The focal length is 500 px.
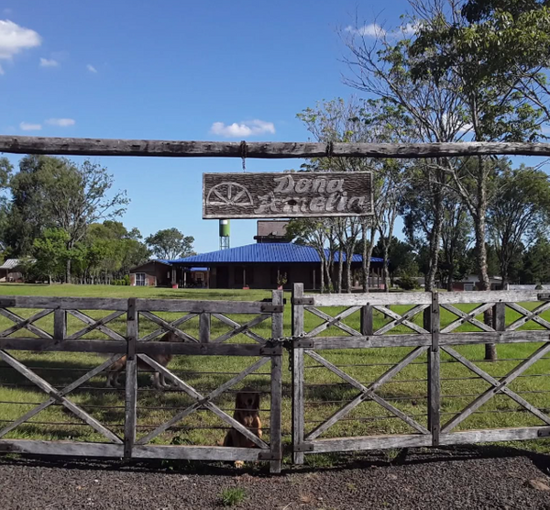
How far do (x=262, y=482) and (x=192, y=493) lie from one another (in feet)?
2.21

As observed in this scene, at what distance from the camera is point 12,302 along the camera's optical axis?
4965mm

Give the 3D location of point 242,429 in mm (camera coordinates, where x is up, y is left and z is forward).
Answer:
(-1687, 314, 4840)

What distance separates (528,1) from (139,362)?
9463mm

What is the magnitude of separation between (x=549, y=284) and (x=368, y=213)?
61262 mm

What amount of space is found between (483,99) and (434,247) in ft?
31.1

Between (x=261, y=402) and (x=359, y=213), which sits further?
(x=261, y=402)

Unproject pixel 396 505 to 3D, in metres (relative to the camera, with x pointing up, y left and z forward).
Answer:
(-2.10, -1.02, 4.20)

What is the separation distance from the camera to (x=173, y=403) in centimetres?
755

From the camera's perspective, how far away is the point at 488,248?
213 feet

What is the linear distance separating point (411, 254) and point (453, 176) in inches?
2277

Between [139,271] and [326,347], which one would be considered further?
[139,271]

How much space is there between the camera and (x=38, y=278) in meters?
53.8

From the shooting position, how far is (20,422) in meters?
4.98

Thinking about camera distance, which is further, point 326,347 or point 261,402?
point 261,402

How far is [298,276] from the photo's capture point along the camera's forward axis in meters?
55.8

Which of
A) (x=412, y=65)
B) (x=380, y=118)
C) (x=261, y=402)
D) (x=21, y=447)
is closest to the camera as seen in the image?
(x=21, y=447)

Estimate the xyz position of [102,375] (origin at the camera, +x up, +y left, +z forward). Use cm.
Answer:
(-222, 318, 923)

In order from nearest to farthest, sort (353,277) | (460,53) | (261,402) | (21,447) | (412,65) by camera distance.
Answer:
(21,447)
(261,402)
(460,53)
(412,65)
(353,277)

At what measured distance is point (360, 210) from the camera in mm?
4949

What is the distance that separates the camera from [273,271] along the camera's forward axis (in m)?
55.1

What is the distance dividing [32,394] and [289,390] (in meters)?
4.09

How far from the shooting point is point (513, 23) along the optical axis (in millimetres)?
8695
